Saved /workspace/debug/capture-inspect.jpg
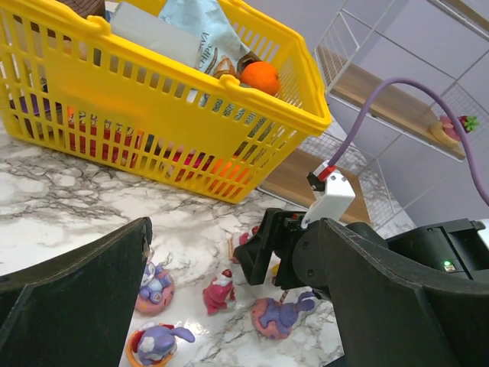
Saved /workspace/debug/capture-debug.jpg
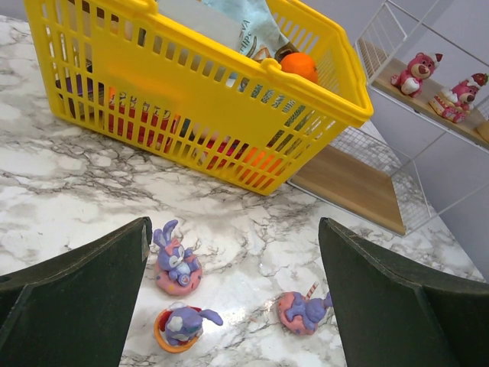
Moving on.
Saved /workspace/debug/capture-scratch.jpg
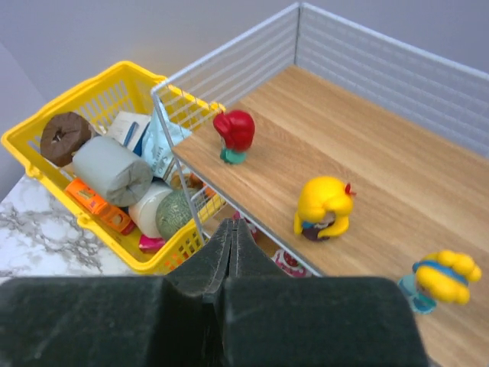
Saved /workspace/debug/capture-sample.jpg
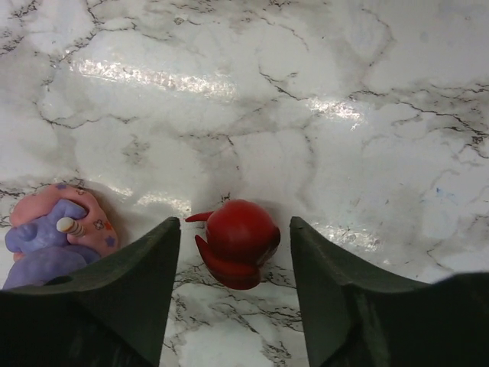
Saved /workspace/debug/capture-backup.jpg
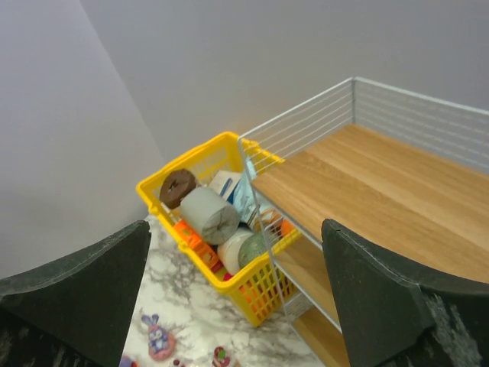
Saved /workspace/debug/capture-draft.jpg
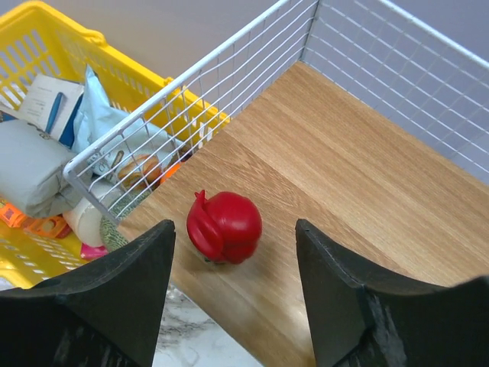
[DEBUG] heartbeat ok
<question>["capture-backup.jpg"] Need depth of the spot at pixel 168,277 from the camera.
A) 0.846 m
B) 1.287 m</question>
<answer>A</answer>
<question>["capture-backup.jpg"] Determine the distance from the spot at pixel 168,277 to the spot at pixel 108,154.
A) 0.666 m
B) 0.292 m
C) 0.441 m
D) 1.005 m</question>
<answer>C</answer>
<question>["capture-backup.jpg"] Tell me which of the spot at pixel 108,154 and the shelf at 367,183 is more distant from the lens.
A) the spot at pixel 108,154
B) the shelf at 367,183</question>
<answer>A</answer>
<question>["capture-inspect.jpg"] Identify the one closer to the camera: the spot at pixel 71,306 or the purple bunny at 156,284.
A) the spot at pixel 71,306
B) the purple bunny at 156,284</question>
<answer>A</answer>
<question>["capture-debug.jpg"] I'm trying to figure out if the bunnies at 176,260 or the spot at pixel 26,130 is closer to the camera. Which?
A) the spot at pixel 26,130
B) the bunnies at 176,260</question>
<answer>B</answer>
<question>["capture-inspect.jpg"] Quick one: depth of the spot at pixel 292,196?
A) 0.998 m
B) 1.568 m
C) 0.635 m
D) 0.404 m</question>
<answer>C</answer>
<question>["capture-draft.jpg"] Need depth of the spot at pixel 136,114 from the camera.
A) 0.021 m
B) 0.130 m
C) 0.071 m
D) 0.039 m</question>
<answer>B</answer>
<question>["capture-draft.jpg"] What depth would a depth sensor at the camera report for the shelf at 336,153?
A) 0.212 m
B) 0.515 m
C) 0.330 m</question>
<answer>A</answer>
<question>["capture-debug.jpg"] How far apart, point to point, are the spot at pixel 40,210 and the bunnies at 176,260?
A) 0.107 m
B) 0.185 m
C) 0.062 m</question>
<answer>B</answer>
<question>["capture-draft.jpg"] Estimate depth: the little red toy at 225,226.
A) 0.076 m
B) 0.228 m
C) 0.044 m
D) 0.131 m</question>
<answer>D</answer>
